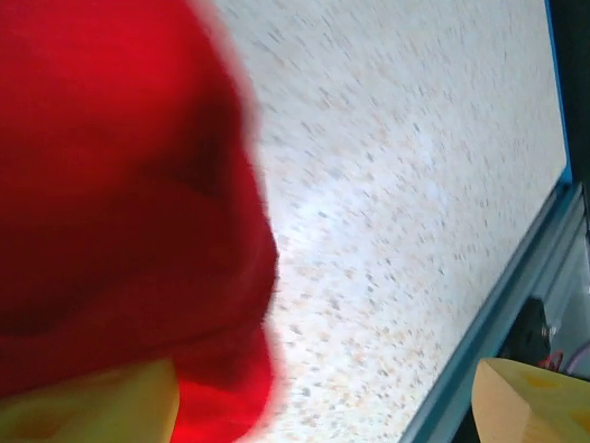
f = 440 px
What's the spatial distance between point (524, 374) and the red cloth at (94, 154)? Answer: About 4.7in.
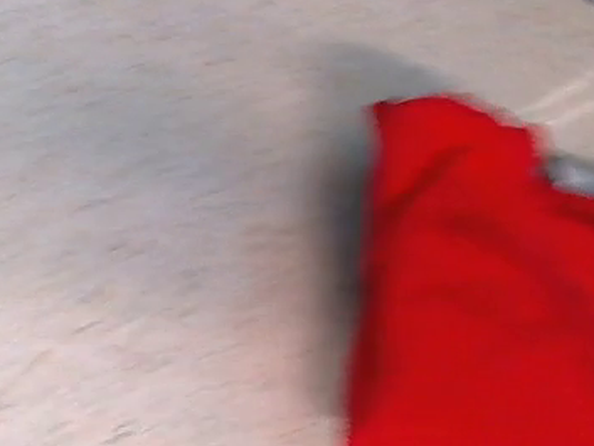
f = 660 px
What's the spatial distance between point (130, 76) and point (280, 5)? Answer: About 3.9in.
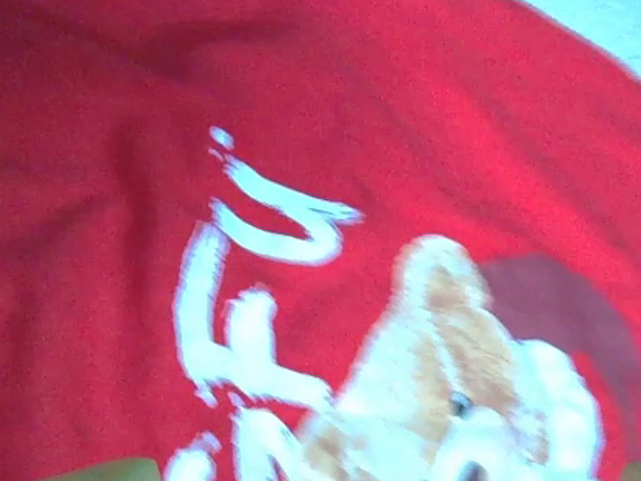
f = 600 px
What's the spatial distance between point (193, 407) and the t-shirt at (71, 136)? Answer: About 3.4in.
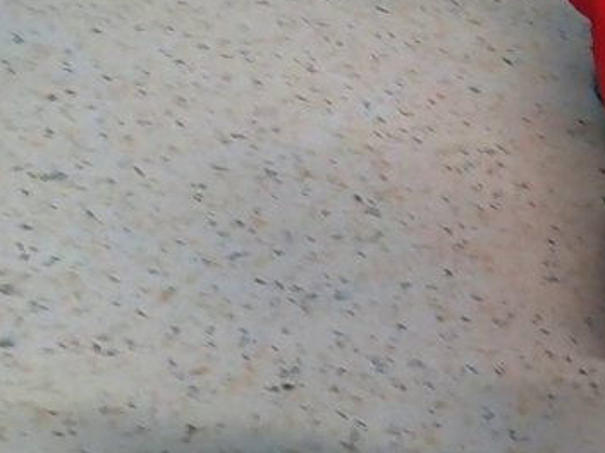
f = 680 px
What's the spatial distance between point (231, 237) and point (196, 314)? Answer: About 1.2in.
